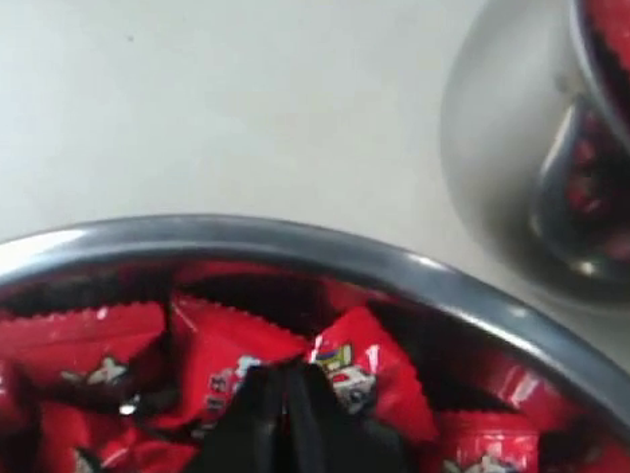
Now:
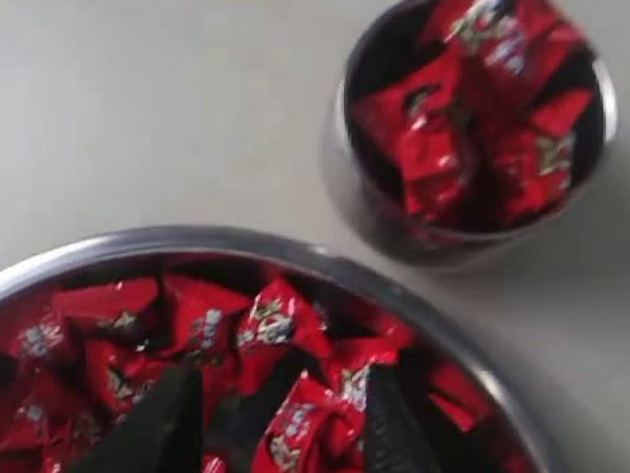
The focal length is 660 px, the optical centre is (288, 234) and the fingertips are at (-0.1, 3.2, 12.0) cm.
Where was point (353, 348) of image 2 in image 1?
[468, 429]
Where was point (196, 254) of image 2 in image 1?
[230, 264]
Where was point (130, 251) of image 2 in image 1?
[123, 251]
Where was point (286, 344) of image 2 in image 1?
[366, 417]
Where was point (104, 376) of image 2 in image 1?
[68, 461]
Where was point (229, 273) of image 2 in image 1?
[275, 300]
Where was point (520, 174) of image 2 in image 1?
out of view
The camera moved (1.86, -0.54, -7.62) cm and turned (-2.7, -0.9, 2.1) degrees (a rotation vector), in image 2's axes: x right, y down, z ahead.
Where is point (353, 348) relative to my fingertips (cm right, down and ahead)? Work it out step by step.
Same point in image 1: (468, 429)
Lens distortion: small
With the camera's turn undone = (468, 429) rotated by (2.7, 0.9, -2.1) degrees = (483, 390)
Disparity in x = 483 − 353 = 130 px
Pixels from centre = 483 − 288 = 195 px
Depth = (focal length × move right − pixels from centre × move ahead) ÷ disparity = (660 × 1.86 − 195 × (-7.62)) ÷ 130 = (1227.6 − (-1485.9)) ÷ 130 = 2713.5 ÷ 130 = 20.9 cm
Right of the camera = (x − centre x) × depth ÷ focal length = (353 − 288) × 20.9 ÷ 660 = 2.1 cm
Down from the camera = (y − centre y) × depth ÷ focal length = (348 − 234) × 20.9 ÷ 660 = 3.6 cm
From the fingertips = (right, down, depth) − fingertips = (2.1, 3.6, 20.9) − (-0.1, 3.2, 12.0) = (2.2, 0.4, 8.9) cm
Between the fingers? no
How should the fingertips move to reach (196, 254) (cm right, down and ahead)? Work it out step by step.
Same point in image 1: (230, 264)
Lens distortion: small
With the camera's turn undone = (230, 264) rotated by (2.7, 0.9, -2.1) degrees = (241, 235)
Disparity in x = 241 − 196 = 45 px
Pixels from centre = 241 − 288 = -47 px
Depth = (focal length × move right − pixels from centre × move ahead) ÷ disparity = (660 × 1.86 − (-47) × (-7.62)) ÷ 45 = (1227.6 − 358.14) ÷ 45 = 869.46 ÷ 45 = 19.3 cm
Right of the camera = (x − centre x) × depth ÷ focal length = (196 − 288) × 19.3 ÷ 660 = -2.7 cm
Down from the camera = (y − centre y) × depth ÷ focal length = (254 − 234) × 19.3 ÷ 660 = 0.6 cm
From the fingertips = (right, down, depth) − fingertips = (-2.7, 0.6, 19.3) − (-0.1, 3.2, 12.0) = (-2.6, -2.6, 7.3) cm
Between the fingers? no
